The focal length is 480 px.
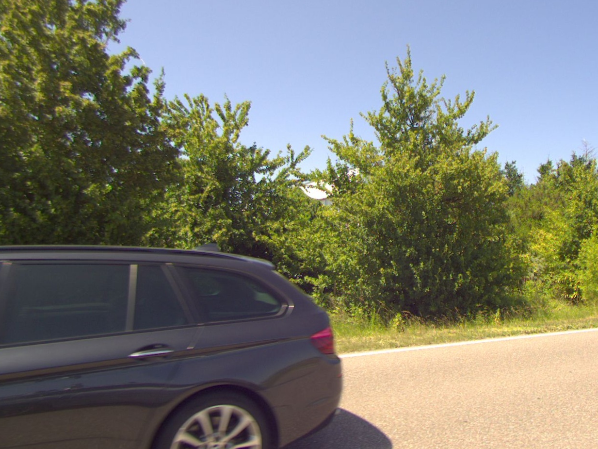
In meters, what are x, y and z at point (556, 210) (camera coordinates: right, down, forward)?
(11.87, -0.64, 21.20)

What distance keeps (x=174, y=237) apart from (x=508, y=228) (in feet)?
48.8

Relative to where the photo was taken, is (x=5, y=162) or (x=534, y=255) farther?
(x=534, y=255)

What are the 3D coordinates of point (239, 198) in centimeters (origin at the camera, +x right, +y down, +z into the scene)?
(-194, -80, 1615)

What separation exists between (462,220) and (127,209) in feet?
28.5

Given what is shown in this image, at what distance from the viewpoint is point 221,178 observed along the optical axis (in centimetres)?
1673

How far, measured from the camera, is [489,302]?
1390 centimetres

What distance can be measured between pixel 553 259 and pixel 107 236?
17.0m

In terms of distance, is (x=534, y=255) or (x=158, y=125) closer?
(x=158, y=125)

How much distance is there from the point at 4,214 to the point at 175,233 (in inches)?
209

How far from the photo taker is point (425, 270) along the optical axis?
12274 mm

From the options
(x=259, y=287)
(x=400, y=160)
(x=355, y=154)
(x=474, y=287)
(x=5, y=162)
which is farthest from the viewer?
(x=355, y=154)

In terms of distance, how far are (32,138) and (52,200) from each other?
2014mm

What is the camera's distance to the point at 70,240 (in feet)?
30.9

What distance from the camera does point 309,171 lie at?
17.4m

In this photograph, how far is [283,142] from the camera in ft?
56.4

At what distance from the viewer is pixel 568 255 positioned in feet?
62.6

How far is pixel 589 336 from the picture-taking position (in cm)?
802

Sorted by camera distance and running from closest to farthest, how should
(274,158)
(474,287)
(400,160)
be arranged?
(400,160), (474,287), (274,158)

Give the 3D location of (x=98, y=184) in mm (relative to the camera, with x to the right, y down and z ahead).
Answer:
(-3743, -703, 9394)

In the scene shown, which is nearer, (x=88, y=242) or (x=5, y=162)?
(x=5, y=162)

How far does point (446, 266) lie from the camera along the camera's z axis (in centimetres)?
1277

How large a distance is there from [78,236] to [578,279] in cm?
1689
